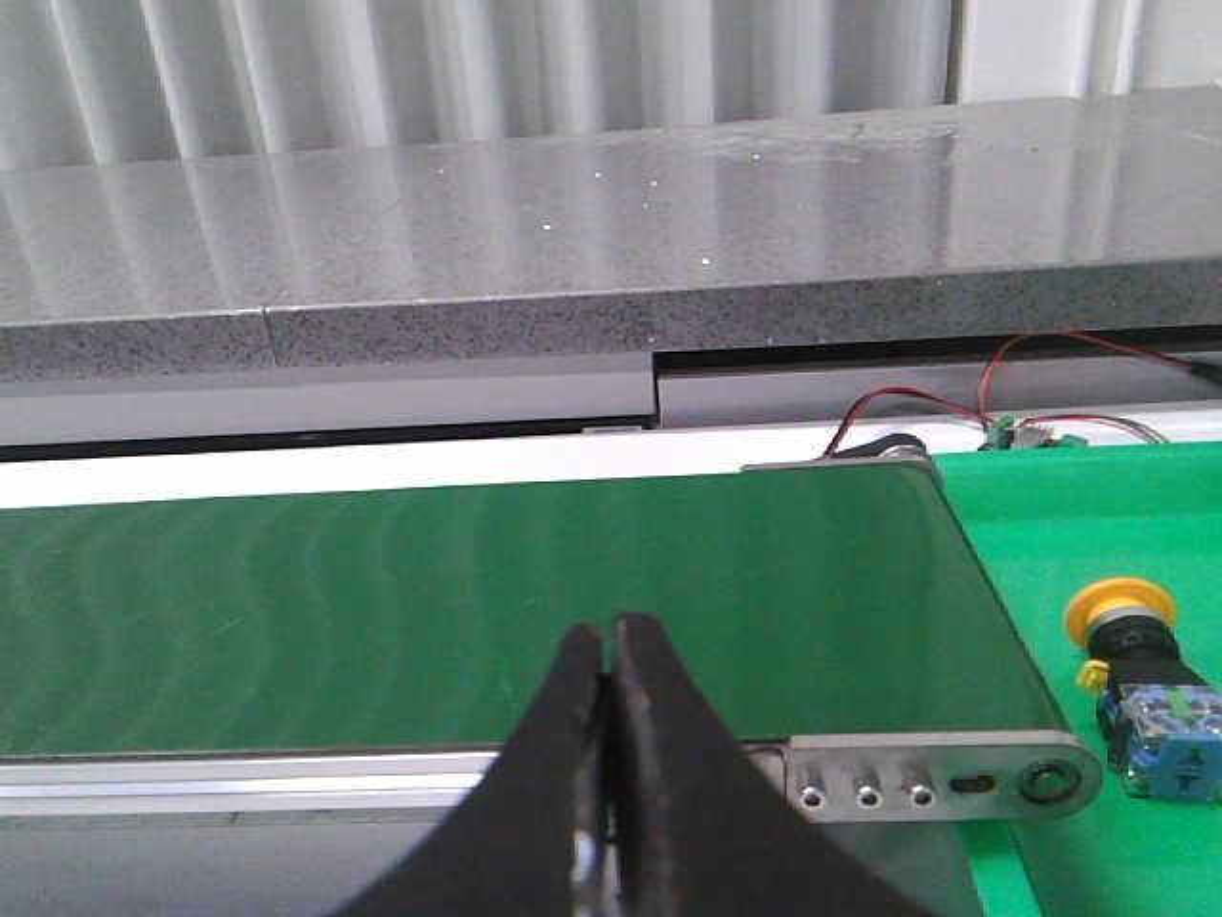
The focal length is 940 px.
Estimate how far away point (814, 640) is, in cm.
29.0
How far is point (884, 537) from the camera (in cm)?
33.6
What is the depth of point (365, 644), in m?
0.31
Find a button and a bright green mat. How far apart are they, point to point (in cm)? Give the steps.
Button: at (1140, 686), depth ≈ 31.6 cm
Bright green mat: at (1110, 537), depth ≈ 43.6 cm
Offset in the image plane ≈ 6.5 cm
Depth offset = 43.6 - 31.6 = 12.0 cm
Straight-line distance = sqrt(offset in the image plane^2 + depth offset^2) = sqrt(6.5^2 + 12.0^2) = 13.6 cm
